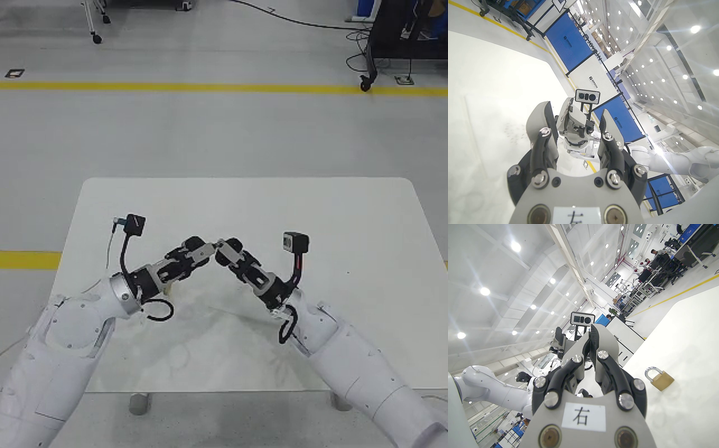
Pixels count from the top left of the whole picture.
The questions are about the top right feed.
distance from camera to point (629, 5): 12.8 feet
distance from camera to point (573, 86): 11.1 feet
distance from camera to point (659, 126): 18.4 feet
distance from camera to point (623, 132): 10.8 feet
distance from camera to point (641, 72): 19.6 feet
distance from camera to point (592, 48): 9.5 feet
